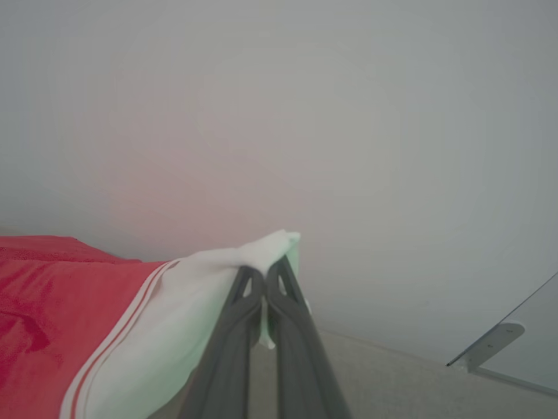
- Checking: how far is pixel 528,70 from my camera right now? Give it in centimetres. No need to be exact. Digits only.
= 27
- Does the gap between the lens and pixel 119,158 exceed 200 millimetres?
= yes
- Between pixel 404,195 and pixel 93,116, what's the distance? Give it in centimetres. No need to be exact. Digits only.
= 40
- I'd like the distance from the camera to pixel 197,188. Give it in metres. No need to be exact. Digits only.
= 0.39
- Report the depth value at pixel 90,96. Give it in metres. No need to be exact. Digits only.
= 0.32
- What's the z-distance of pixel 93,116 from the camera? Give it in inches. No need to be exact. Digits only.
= 13
